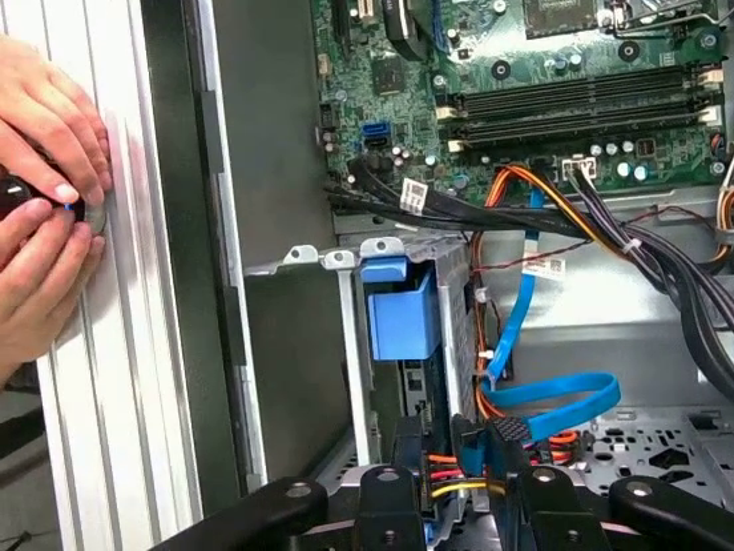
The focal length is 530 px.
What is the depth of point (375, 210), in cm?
29.4
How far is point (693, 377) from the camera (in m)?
0.330
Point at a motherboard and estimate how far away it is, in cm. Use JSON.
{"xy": [551, 41], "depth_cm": 31.9}
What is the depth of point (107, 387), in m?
0.431
